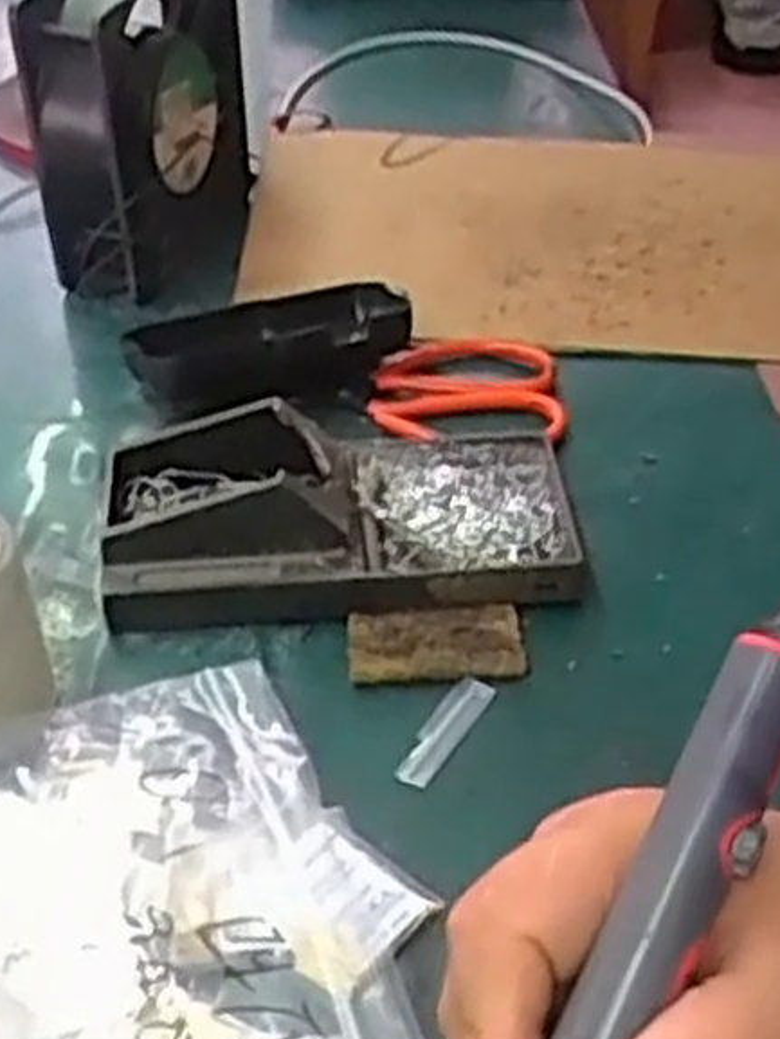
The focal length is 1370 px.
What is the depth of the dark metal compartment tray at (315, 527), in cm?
46.8
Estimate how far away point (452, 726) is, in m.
0.427
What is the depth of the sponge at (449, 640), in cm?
45.1
